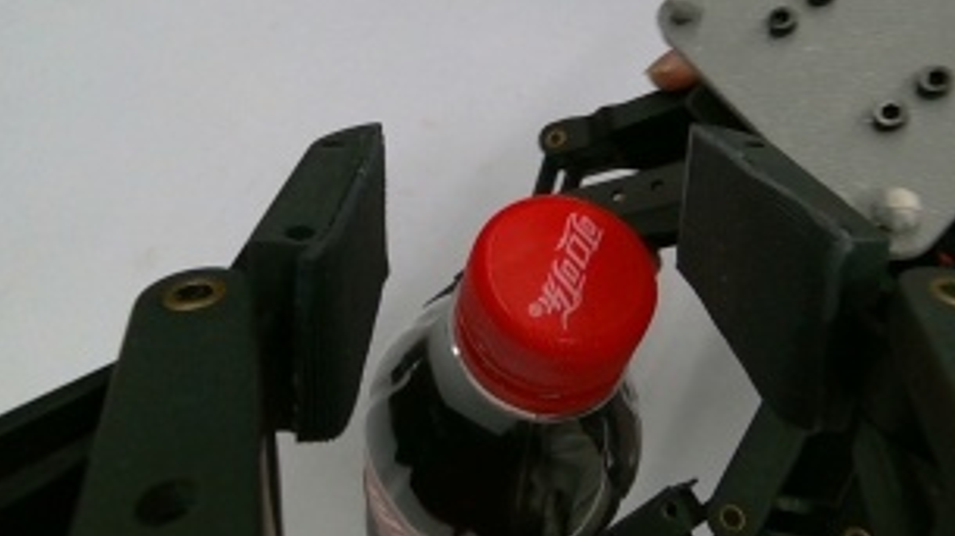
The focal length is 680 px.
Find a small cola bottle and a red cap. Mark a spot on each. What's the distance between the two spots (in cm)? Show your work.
Small cola bottle: at (530, 493), depth ~ 11.1 cm
Red cap: at (555, 305), depth ~ 9.1 cm
Difference across the image ~ 3.5 cm
Depth difference = 11.1 - 9.1 = 2.0 cm
Total distance = sqrt(difference across the image**2 + depth difference**2) = sqrt(3.5**2 + 2.0**2) = 4.0 cm
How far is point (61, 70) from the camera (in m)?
0.360
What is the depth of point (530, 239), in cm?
9.7
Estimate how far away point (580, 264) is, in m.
0.096
